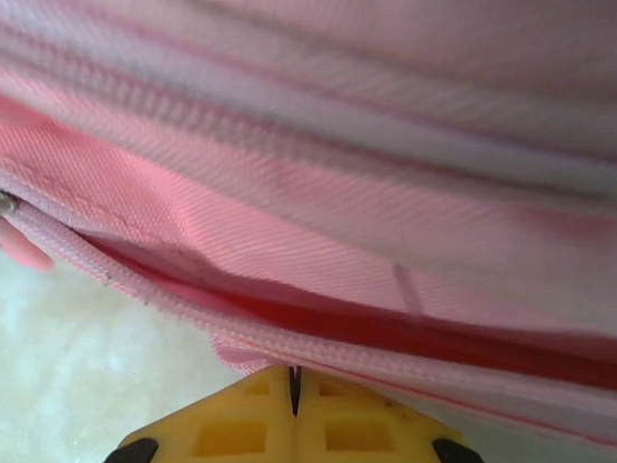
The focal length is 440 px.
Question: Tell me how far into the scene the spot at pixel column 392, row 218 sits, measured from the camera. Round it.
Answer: 7 centimetres

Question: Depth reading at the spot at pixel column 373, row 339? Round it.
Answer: 9 centimetres

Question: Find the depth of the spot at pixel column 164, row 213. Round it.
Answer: 9 centimetres

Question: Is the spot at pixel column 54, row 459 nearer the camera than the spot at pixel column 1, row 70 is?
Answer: No

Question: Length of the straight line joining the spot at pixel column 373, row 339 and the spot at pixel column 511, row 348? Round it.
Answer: 3 centimetres

